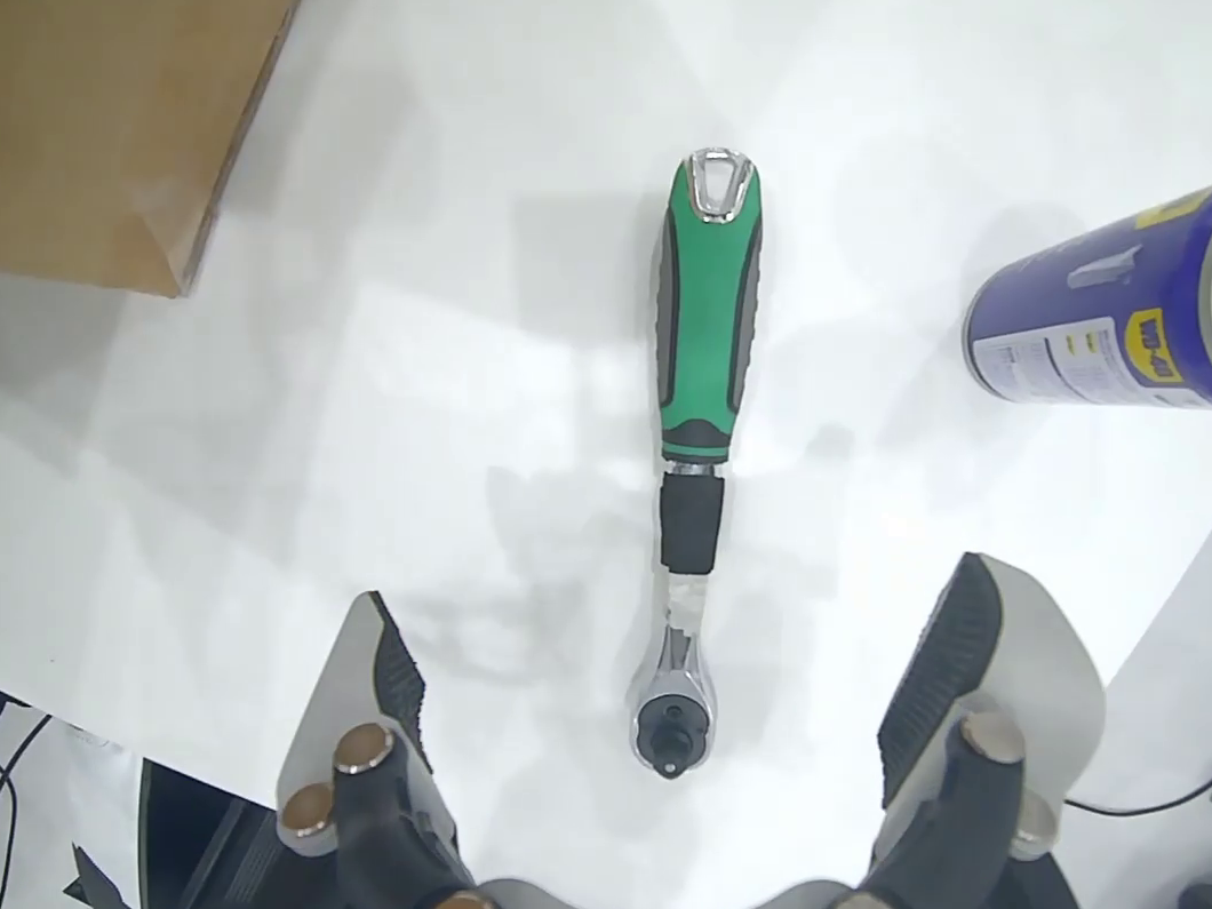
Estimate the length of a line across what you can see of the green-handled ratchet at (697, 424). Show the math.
Physical size ≈ 19.8 cm
Edge pixels: (671, 778), (718, 149)
Apparent size = √((718 − 671)² + (778 − 149)²) = 631 px
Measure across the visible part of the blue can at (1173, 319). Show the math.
Physical size ≈ 4.1 cm
Edge pixels: (1173, 200), (1173, 406)
Apparent size = 406 − 200 = 206 px
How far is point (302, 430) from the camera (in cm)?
19.3
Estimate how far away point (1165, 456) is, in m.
0.18
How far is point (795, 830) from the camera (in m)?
0.23
